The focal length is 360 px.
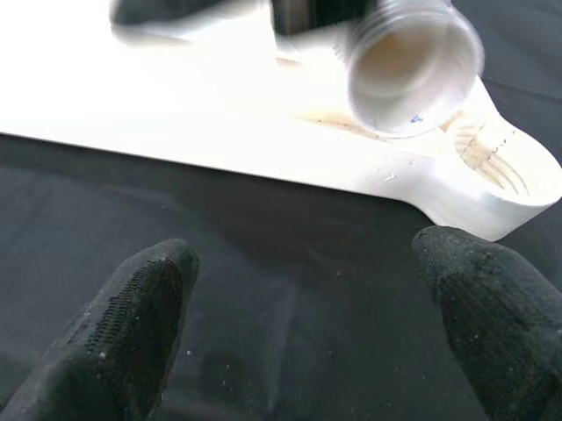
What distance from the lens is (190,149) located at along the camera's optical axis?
180 mm

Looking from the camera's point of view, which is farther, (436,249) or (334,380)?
(334,380)

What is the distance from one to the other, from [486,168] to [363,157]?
67mm

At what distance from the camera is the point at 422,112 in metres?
0.148

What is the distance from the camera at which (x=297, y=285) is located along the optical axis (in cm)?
16.1

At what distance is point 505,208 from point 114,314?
6.33 inches

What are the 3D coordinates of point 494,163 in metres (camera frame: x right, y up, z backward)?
(0.107, 0.023, -0.181)

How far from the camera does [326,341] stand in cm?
14.8

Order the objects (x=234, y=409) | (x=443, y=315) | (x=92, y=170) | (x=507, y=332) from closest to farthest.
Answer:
1. (x=507, y=332)
2. (x=443, y=315)
3. (x=234, y=409)
4. (x=92, y=170)

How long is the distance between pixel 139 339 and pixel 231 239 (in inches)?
4.10

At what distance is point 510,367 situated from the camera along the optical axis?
0.062 meters

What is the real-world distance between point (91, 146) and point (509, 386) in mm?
196

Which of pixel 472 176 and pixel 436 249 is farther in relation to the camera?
pixel 472 176

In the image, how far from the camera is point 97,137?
0.180m

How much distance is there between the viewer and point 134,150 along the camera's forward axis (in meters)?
0.184

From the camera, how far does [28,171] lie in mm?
171

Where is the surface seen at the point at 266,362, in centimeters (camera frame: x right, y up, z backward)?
(-0.7, -6.0, -14.0)
